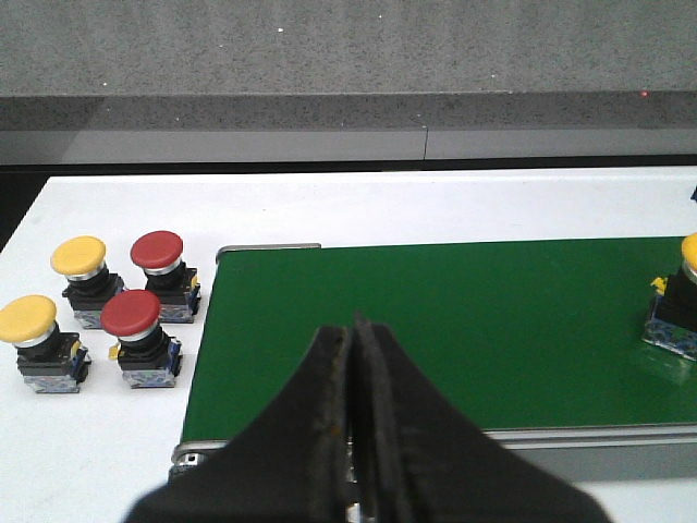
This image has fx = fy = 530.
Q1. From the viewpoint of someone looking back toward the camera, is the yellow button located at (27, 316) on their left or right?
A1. right

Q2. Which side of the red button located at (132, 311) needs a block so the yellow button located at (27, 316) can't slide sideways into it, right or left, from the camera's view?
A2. left

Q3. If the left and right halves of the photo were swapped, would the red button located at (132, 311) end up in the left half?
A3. no

